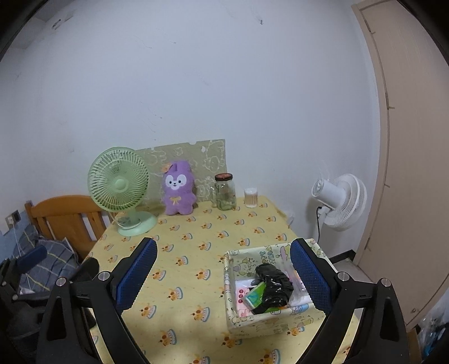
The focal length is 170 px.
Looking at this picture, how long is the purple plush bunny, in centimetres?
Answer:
21.9 cm.
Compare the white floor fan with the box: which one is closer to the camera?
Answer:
The box.
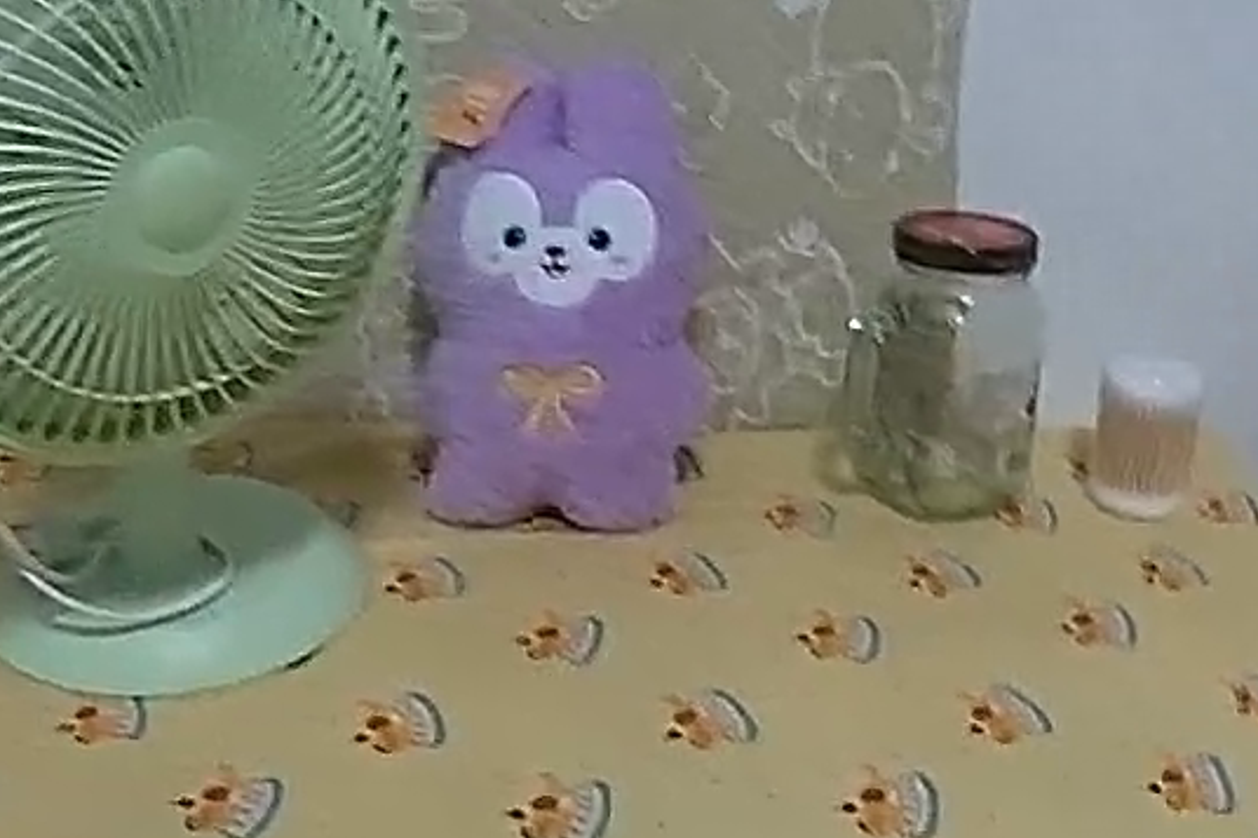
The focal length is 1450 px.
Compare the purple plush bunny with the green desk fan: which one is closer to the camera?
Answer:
The green desk fan.
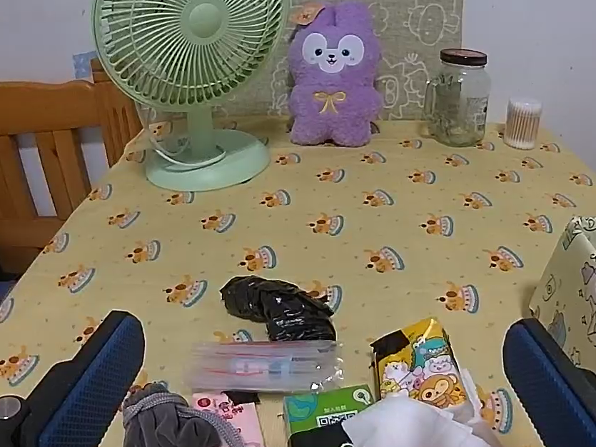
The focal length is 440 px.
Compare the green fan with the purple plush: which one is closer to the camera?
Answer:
The green fan.
